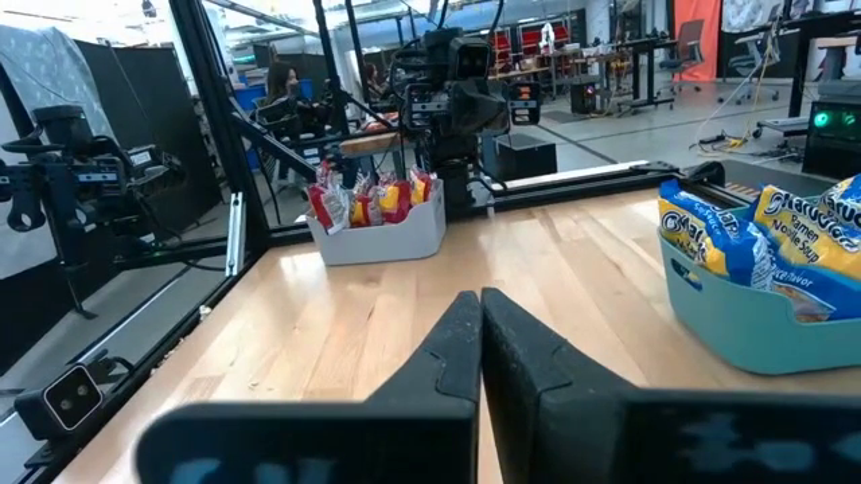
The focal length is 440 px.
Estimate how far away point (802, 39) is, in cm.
323.4
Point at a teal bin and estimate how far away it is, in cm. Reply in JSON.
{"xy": [740, 317], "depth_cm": 29.8}
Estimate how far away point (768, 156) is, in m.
3.09
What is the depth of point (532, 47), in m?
4.79
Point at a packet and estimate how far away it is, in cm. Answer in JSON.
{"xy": [719, 239], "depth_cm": 30.1}
